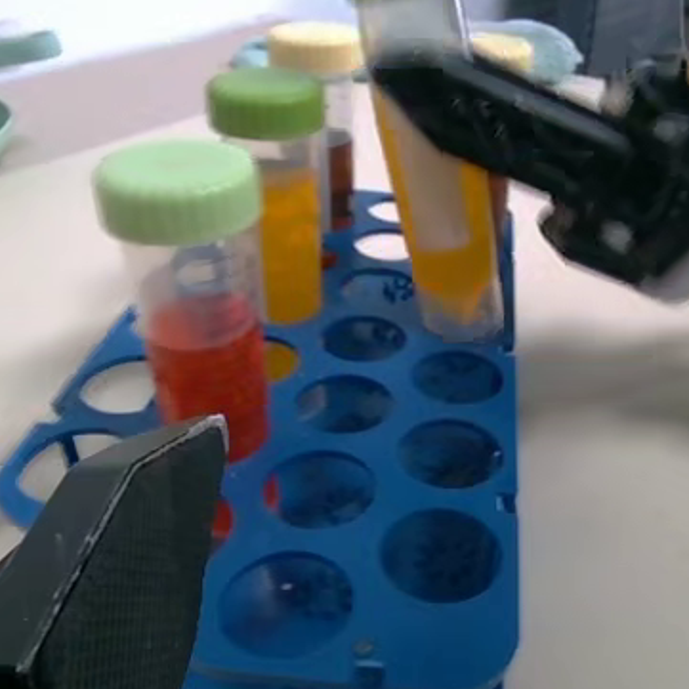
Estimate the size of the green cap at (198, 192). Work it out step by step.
Physical span ≈ 3.5 cm
Endpoints: (94, 192), (260, 192)
Span in the image = 260 − 94 = 166 px
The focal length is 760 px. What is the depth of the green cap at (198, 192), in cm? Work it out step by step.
Distance from the camera = focal length × physical span ÷ span in the image = 760 × 3.5 ÷ 166 = 16.0 cm
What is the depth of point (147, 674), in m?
0.074
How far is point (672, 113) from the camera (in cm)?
20.6
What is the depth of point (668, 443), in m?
0.268
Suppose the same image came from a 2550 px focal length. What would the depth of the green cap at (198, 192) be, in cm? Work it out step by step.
Distance from the camera = focal length × physical span ÷ span in the image = 2550 × 3.5 ÷ 166 = 53.8 cm
